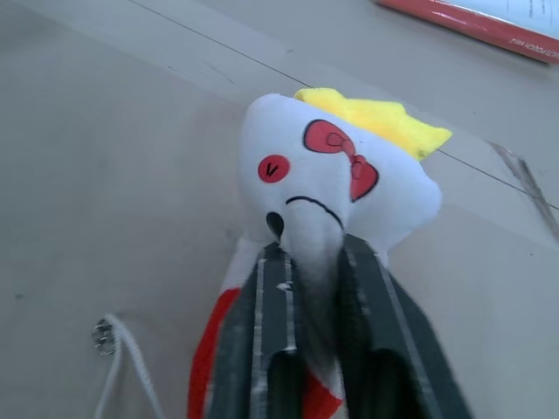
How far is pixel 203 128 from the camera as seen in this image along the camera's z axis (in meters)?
0.15

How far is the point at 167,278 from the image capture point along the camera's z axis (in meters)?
0.12

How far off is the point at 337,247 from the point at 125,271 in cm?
7.4

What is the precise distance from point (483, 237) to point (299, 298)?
12.3 centimetres

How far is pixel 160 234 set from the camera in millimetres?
123

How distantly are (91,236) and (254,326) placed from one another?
82mm

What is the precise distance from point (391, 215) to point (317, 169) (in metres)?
0.03

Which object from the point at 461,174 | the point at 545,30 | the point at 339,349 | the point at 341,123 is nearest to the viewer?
the point at 339,349

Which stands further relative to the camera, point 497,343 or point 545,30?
point 545,30

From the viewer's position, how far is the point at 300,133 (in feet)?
0.31

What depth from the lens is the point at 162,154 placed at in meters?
0.14

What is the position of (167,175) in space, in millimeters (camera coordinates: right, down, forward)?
(-42, -13, 135)

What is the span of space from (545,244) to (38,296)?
0.22 metres

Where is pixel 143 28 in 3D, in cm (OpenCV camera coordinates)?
(-6.8, -9.5, 17.8)

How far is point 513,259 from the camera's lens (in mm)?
156

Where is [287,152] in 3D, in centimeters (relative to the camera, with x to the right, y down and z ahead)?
(0.4, -1.5, 9.2)

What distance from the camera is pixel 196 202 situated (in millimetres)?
133

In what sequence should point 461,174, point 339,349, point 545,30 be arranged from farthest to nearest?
point 545,30, point 461,174, point 339,349

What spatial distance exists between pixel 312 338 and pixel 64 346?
0.07 meters

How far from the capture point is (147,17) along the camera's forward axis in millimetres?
183

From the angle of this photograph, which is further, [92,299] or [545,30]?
[545,30]

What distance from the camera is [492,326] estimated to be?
0.13m

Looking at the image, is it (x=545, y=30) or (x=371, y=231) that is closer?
(x=371, y=231)
